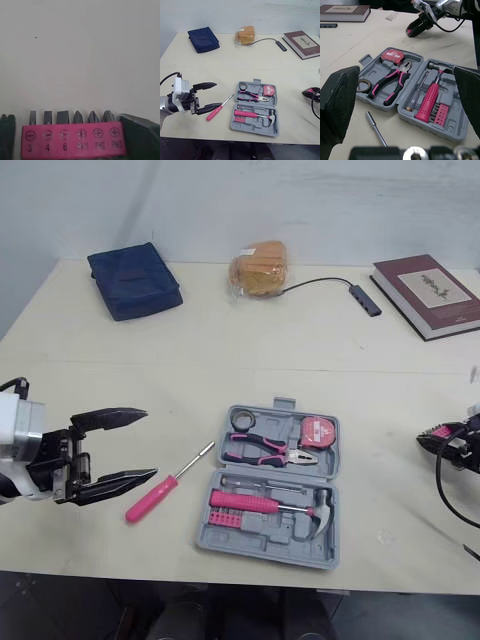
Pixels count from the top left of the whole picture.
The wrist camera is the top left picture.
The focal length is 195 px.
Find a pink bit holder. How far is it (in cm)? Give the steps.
Pixel: (73, 141)
Endpoints: (21, 143), (124, 139)
Apparent span = sqrt((124 - 21)^2 + (143 - 139)^2) = 103 px
Real span: about 4.7 cm
Depth = focal length * real span / apparent span = 195 * 4.7 / 103 = 8.9 cm
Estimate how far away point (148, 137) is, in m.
0.071
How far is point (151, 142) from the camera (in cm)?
6.9
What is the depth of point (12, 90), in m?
0.108
